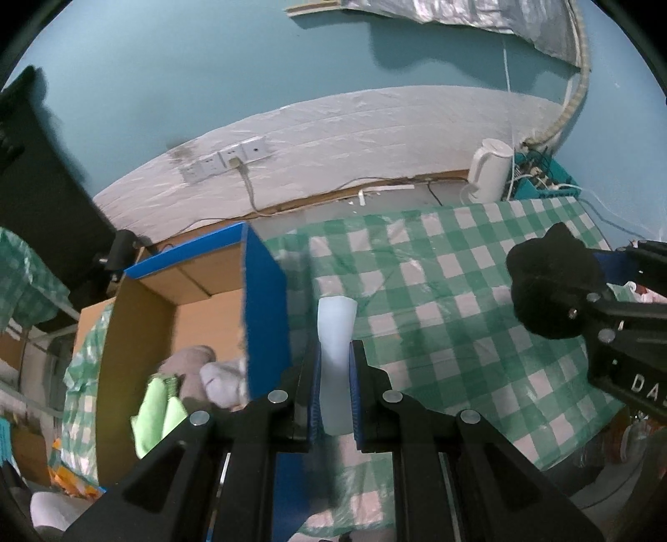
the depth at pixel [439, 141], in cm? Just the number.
78.6
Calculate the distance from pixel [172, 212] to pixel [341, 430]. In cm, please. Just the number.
108.0
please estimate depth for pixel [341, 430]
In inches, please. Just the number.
4.7
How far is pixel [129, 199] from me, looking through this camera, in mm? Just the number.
767
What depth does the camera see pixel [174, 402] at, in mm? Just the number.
208
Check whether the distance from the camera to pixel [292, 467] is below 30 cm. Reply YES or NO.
YES
